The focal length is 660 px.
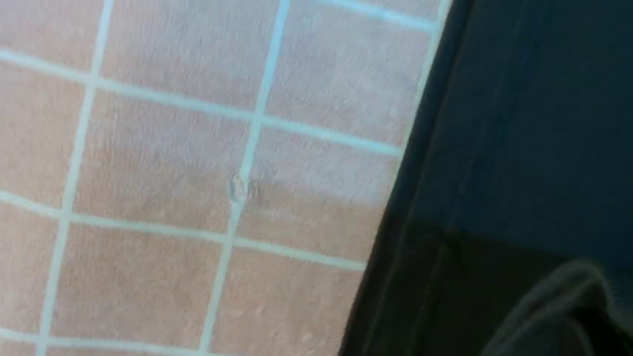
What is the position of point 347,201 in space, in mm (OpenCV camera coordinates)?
(10, 7, 211)

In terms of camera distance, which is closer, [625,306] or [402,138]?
[625,306]

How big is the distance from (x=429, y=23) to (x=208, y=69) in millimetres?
69

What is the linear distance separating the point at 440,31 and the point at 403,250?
0.231 feet

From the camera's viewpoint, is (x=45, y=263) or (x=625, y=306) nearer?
(x=625, y=306)

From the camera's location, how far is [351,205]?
0.692 ft

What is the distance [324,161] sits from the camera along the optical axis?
208 millimetres

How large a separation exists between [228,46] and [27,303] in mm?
101

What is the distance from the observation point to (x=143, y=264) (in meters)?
0.212

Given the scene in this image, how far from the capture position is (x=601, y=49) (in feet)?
0.669

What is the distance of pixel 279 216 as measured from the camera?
0.211 meters

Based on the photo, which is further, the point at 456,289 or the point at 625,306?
the point at 456,289

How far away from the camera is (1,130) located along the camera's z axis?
204mm

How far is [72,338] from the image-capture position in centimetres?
21.5

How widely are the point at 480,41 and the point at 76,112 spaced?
123 millimetres

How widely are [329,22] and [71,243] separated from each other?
4.09 inches

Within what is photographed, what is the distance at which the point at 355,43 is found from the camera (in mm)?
202

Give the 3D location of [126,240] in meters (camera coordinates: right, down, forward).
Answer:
(-0.058, 0.020, 0.211)

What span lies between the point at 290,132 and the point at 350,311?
6.2 centimetres

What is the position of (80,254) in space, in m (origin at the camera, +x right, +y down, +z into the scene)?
(-0.072, 0.024, 0.211)

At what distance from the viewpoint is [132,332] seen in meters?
0.215
